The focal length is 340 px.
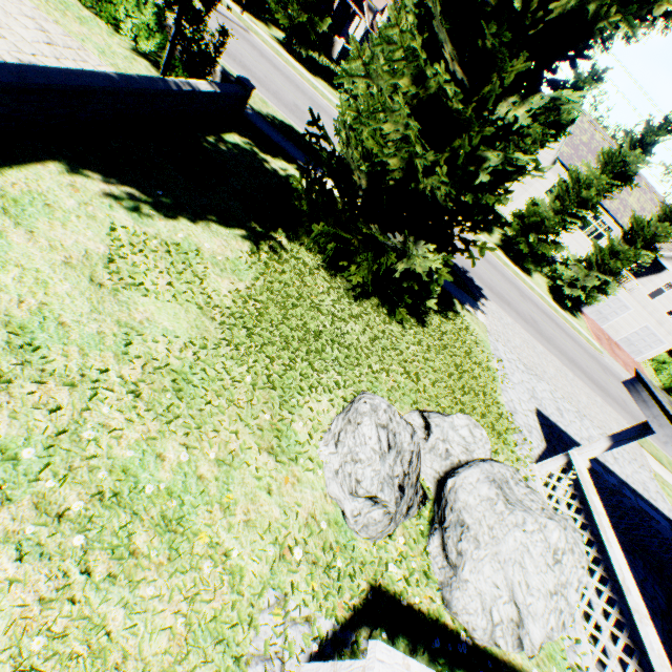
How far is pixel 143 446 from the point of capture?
3.36 metres

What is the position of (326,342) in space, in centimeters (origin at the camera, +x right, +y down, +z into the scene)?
(-18, 12, 605)

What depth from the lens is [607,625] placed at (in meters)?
5.30

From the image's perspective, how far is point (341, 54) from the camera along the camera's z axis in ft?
93.6

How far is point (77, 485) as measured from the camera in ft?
9.45

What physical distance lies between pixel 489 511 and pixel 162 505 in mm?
3782

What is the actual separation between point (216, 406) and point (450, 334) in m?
7.72

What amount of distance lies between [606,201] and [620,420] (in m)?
25.8

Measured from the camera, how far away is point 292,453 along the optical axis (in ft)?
14.3

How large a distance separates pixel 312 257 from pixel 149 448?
5445 mm

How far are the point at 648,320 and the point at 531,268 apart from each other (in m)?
16.1

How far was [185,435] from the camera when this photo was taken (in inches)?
144

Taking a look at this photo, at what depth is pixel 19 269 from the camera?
367 centimetres

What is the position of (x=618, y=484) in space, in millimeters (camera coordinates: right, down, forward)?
(6491, 3408, 7707)

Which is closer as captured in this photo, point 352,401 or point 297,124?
point 352,401

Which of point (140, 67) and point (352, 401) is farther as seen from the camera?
point (140, 67)

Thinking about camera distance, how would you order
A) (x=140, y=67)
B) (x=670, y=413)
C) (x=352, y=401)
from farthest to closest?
1. (x=140, y=67)
2. (x=670, y=413)
3. (x=352, y=401)

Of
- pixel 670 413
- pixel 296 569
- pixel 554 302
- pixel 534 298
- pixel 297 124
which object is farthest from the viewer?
pixel 554 302

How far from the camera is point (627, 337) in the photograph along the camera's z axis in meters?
33.3

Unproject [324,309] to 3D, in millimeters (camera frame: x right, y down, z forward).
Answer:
(-220, -534, 6707)

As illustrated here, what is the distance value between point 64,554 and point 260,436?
6.69ft

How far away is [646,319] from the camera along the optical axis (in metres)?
31.9

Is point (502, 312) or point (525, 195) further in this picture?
point (525, 195)
